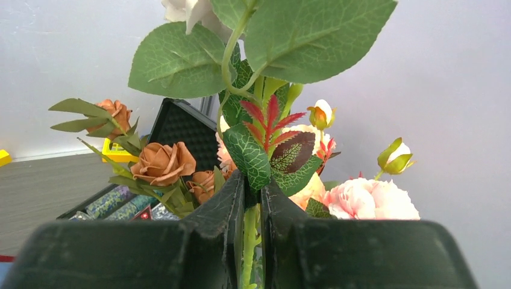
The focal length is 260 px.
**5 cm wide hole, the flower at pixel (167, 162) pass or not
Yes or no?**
Yes

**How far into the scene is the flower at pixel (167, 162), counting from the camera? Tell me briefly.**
Relative to the camera, the flower at pixel (167, 162) sits at a depth of 9.0 in.

